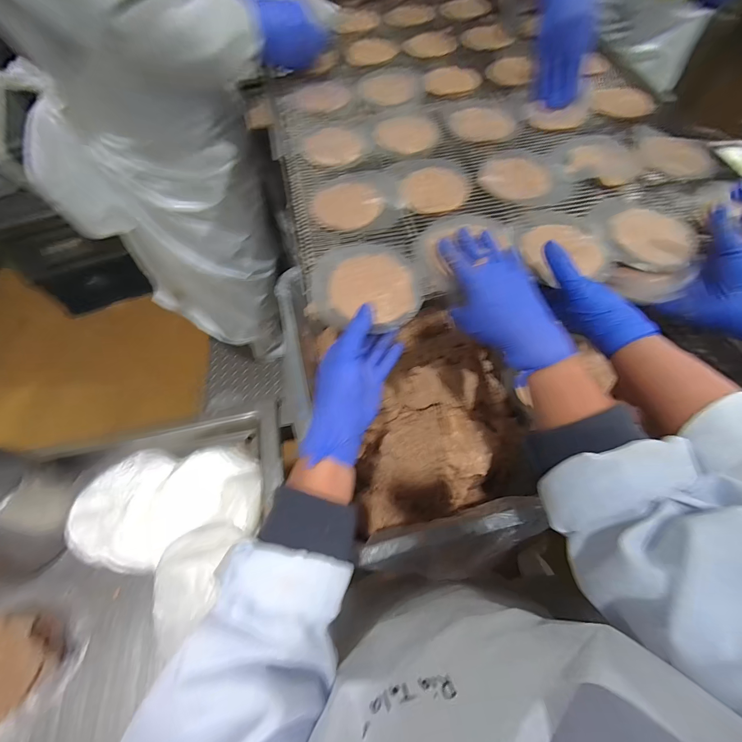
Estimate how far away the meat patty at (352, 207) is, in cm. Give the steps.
Edges: (309, 207), (385, 207)
Real size: about 9.8 cm
Size in the image = 385 - 309 = 76 px
Focal length: about 330 px
Depth = focal length * real size / size in the image = 330 * 9.8 / 76 = 42.6 cm
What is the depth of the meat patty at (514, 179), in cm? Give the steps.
Edges: (477, 179), (551, 179)
Real size: about 10.2 cm
Size in the image = 551 - 477 = 74 px
Depth = focal length * real size / size in the image = 330 * 10.2 / 74 = 45.5 cm
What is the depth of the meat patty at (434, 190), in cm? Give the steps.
Edges: (399, 190), (471, 190)
Real size: about 9.6 cm
Size in the image = 471 - 399 = 72 px
Depth = focal length * real size / size in the image = 330 * 9.6 / 72 = 44.0 cm
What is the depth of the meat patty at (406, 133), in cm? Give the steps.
Edges: (372, 135), (440, 135)
Real size: about 10.2 cm
Size in the image = 440 - 372 = 68 px
Depth = focal length * real size / size in the image = 330 * 10.2 / 68 = 49.5 cm
